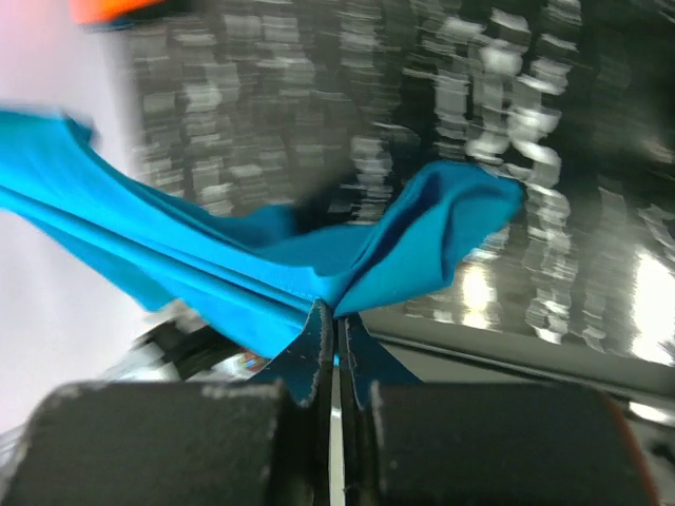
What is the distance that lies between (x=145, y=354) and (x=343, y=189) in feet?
1.142

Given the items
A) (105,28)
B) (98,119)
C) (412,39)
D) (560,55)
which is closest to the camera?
(560,55)

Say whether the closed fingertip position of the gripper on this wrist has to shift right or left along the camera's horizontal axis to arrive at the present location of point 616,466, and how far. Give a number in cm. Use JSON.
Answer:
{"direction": "right", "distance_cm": 2.2}

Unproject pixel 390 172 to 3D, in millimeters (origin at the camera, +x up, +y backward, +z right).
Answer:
(91, -439, 52)

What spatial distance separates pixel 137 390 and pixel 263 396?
11 millimetres

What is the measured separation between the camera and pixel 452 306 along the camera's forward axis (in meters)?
0.431

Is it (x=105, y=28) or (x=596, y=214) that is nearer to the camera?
(x=596, y=214)

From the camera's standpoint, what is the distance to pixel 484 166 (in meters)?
0.378

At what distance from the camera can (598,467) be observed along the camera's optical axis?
0.030 metres

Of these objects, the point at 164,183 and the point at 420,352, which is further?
the point at 164,183

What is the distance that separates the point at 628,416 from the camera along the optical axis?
13.90 inches

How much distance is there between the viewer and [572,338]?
1.204 feet

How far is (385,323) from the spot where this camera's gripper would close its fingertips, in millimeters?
353

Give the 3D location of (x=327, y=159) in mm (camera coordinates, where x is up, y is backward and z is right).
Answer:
(115, -486, -17)

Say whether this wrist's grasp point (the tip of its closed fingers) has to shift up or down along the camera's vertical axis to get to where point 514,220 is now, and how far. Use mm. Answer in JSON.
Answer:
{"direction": "up", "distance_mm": 53}

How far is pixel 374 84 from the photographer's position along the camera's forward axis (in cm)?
42.6

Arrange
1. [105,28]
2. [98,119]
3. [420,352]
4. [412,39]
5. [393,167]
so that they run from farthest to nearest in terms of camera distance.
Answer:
1. [98,119]
2. [105,28]
3. [420,352]
4. [393,167]
5. [412,39]

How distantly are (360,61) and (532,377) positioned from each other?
1.194 feet

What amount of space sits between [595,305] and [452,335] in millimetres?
141

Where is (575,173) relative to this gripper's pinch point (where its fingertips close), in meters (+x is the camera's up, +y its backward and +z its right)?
(0.088, -0.186, 0.193)

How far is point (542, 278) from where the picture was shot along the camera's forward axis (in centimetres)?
37.1

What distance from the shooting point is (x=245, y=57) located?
1.731ft

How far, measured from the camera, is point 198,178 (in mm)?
649

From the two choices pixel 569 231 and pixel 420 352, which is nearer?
pixel 569 231

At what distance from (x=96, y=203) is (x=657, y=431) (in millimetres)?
433

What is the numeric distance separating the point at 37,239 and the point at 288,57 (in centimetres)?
56.1

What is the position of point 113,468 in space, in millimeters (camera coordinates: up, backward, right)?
(-16, -30, -17)
